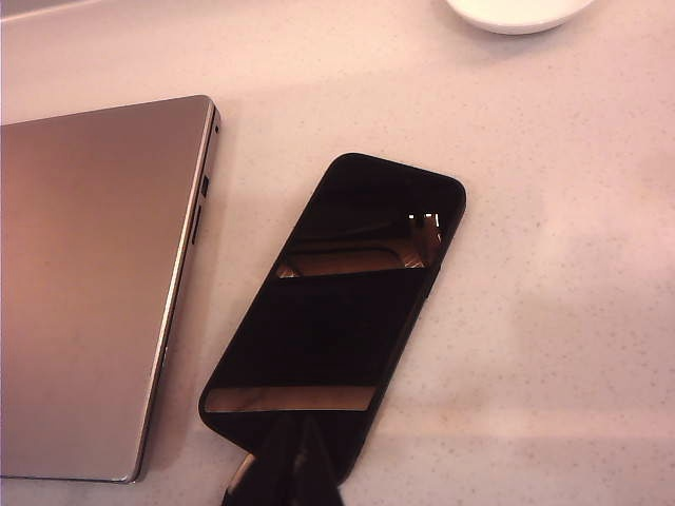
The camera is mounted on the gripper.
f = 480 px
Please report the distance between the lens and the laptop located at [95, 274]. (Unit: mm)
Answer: The laptop located at [95, 274] sits about 267 mm away.
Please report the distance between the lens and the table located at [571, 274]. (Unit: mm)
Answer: The table located at [571, 274] sits about 229 mm away.
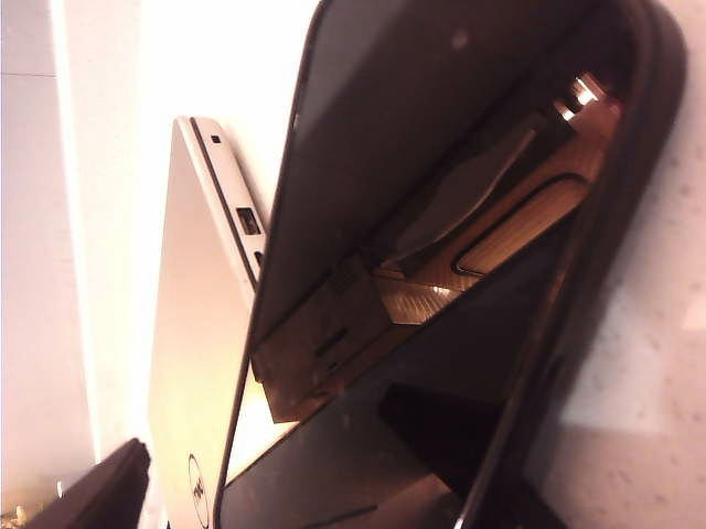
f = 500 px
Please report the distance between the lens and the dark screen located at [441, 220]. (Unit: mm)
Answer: The dark screen located at [441, 220] sits about 89 mm away.
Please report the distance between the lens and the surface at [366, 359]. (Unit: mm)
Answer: The surface at [366, 359] sits about 112 mm away.
